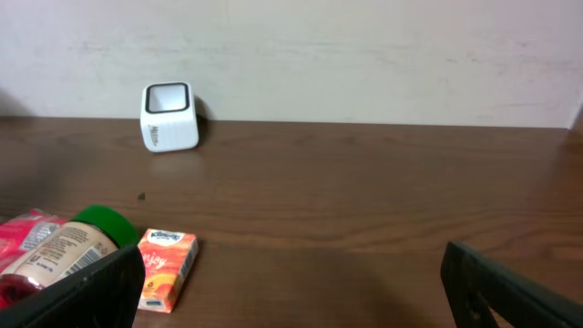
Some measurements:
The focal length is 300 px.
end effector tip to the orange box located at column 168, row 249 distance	0.221 m
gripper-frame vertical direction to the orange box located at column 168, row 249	down
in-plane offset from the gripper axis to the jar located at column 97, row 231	0.166 m left, then 0.089 m down
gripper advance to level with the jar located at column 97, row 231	0.133 m
